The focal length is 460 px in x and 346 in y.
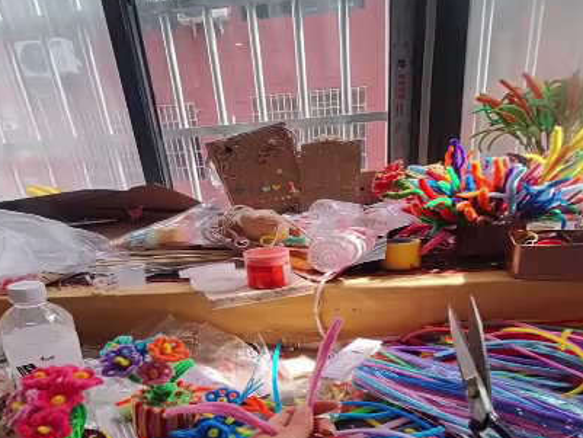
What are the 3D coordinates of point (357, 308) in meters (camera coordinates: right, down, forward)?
(0.089, 0.161, 0.611)

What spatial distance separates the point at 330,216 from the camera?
77.8 cm

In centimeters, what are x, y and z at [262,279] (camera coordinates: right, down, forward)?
(-3.7, 10.0, 56.5)

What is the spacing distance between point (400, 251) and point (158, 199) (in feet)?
1.915

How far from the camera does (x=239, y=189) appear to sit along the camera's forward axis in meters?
1.238

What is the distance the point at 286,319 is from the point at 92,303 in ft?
0.921

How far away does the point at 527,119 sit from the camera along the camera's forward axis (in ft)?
3.267

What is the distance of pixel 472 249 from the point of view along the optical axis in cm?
72.0

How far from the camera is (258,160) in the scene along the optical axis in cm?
123.1

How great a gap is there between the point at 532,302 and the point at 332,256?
0.271 metres

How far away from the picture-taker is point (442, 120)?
3.836ft

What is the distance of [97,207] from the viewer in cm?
104.2

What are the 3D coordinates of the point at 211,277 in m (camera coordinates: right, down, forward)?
(-0.112, 0.108, 0.631)

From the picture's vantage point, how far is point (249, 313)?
653 mm

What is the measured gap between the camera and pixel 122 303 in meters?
0.631
